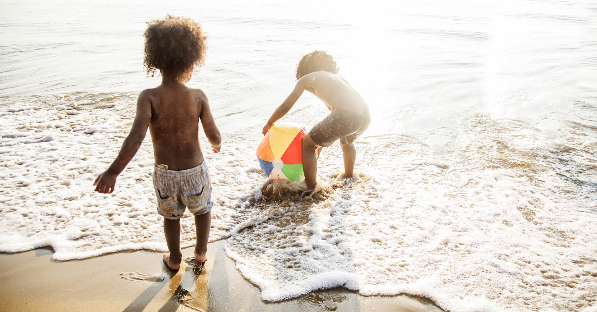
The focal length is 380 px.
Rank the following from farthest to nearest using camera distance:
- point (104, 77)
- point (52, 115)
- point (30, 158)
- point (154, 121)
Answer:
1. point (104, 77)
2. point (52, 115)
3. point (30, 158)
4. point (154, 121)

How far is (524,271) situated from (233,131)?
481cm

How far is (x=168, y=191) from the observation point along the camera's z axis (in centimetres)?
282

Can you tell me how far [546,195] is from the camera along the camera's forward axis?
170 inches

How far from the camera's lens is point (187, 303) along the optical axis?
280cm

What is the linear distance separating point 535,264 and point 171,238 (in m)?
3.04

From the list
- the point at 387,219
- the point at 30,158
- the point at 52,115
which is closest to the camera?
the point at 387,219

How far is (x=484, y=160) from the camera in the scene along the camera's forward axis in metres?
5.25

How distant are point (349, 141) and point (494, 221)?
5.78 feet

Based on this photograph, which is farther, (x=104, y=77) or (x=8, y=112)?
(x=104, y=77)

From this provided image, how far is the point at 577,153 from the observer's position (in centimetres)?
532

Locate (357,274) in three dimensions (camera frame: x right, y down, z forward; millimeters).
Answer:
(484, 974, 3117)

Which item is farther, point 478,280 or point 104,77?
point 104,77

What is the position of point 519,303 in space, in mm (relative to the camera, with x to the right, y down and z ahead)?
(1636, 1093, 2807)

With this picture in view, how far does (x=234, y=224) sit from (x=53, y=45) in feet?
47.7

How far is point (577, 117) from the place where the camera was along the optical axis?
6582mm

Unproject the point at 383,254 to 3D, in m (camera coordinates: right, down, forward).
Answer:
(0.76, 0.88, 3.41)

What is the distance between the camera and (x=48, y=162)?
17.4ft

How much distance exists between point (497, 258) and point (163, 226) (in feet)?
10.2

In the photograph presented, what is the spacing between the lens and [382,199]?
436 centimetres

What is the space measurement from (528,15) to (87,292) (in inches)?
965

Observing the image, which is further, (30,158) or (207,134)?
(30,158)

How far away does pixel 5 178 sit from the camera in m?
4.82
